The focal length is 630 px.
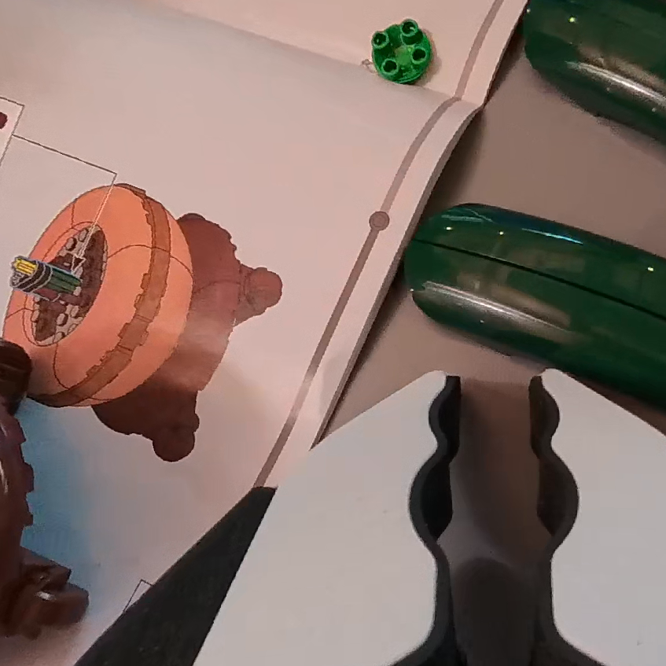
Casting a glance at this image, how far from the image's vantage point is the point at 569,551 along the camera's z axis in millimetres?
74

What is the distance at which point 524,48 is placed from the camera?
174 millimetres

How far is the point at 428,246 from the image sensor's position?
0.500 feet

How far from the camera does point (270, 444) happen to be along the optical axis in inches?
6.15

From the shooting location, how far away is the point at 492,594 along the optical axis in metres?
0.13

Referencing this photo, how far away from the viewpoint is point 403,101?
0.577 feet
